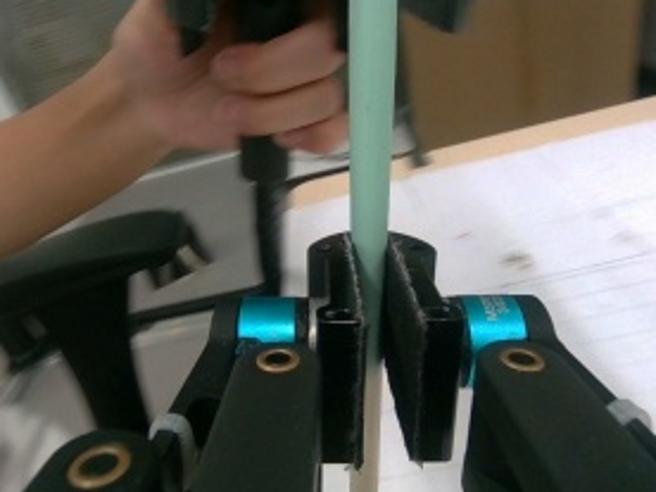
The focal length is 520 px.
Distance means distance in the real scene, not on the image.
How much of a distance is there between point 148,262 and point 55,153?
15.6 centimetres

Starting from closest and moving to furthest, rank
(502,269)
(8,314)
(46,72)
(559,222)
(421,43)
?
(502,269) → (559,222) → (8,314) → (421,43) → (46,72)

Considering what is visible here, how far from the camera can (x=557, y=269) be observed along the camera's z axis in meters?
0.35

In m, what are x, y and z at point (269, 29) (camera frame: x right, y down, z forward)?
(-0.024, -0.087, 0.210)

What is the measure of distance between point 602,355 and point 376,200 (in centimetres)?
23.8

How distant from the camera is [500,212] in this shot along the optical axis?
42.7cm

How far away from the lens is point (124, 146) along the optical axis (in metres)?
0.29

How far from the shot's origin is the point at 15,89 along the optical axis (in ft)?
8.69

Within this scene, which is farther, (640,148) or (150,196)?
(150,196)

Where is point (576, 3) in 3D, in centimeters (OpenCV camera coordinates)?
(85.1, -83.1, 180.7)

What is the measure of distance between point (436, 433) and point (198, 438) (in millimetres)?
35

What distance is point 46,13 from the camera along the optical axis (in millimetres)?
2498

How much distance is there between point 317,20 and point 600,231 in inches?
10.69

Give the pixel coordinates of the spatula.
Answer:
(374, 105)

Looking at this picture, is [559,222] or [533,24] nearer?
[559,222]

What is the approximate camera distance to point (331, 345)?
3.02 inches

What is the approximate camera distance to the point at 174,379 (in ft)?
4.49

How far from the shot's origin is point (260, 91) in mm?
211
